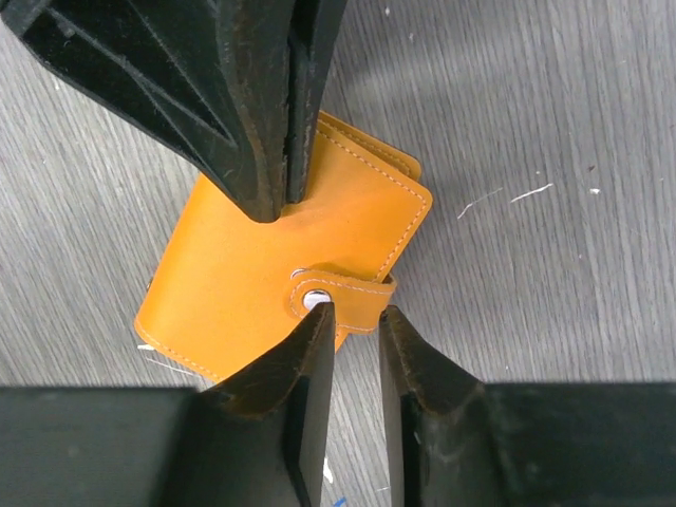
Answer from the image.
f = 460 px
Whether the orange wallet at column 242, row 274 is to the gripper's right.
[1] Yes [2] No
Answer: [2] No
